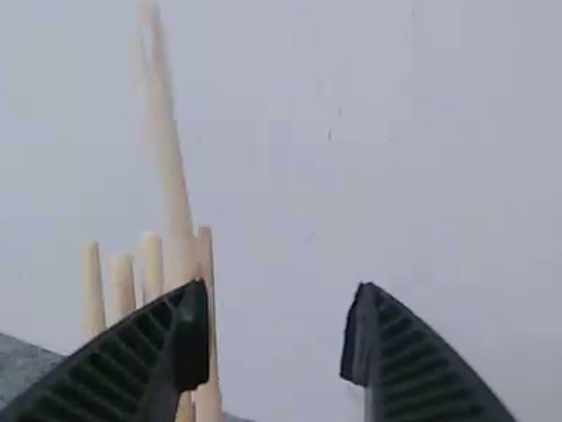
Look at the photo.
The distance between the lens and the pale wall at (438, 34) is 27 centimetres.
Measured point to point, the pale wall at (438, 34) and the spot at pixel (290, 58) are 6 centimetres apart.
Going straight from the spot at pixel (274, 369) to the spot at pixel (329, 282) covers 7 centimetres.
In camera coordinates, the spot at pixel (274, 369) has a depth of 37 centimetres.
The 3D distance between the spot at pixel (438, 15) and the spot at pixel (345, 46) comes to 4 centimetres.
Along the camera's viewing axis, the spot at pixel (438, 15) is 27 centimetres out.
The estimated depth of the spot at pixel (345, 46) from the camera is 29 centimetres.
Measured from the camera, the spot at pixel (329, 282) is 34 centimetres away.
